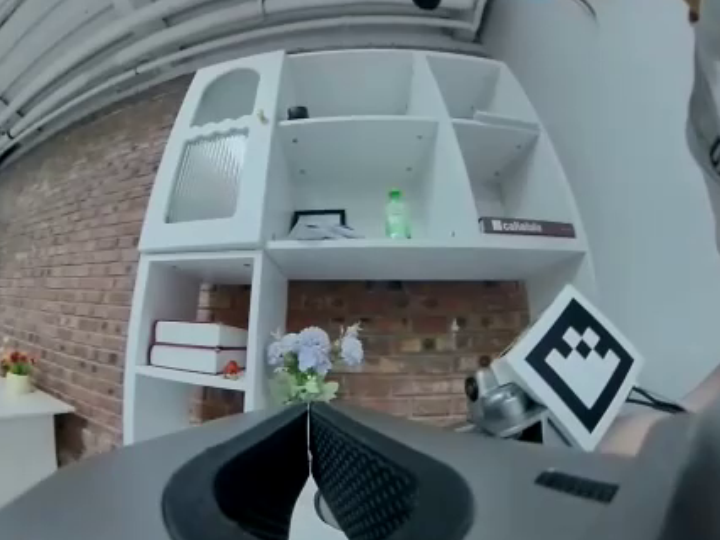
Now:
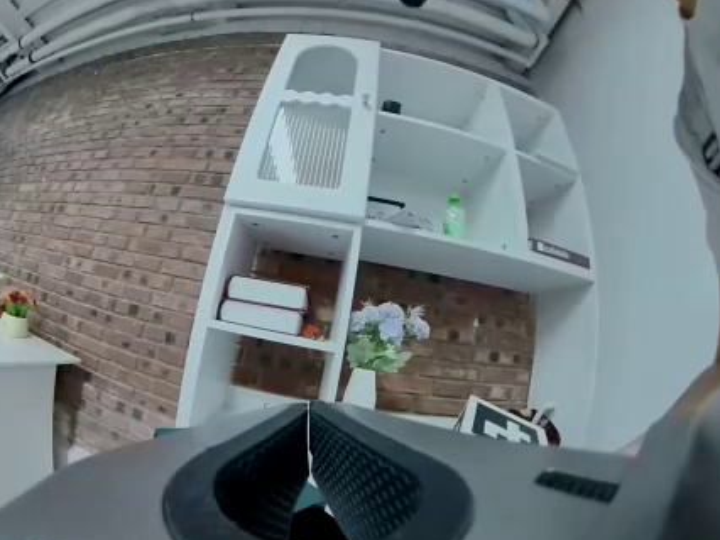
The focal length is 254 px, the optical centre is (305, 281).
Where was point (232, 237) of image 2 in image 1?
[151, 285]
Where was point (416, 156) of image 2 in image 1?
[343, 156]
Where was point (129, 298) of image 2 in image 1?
[108, 348]
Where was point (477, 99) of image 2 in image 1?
[407, 76]
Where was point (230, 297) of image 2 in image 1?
[158, 341]
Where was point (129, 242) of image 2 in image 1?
[103, 296]
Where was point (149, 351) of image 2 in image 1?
hidden
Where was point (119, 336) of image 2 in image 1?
[104, 383]
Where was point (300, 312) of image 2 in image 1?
[216, 350]
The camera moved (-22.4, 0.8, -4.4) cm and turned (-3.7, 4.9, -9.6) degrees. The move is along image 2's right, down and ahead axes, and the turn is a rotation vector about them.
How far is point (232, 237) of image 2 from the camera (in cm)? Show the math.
Same point in image 1: (151, 285)
Lens distortion: too large to triangulate
Estimated depth: about 53.5 cm
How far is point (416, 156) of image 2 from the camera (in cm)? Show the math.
Same point in image 1: (343, 156)
Lens distortion: too large to triangulate
Estimated depth: about 68.7 cm
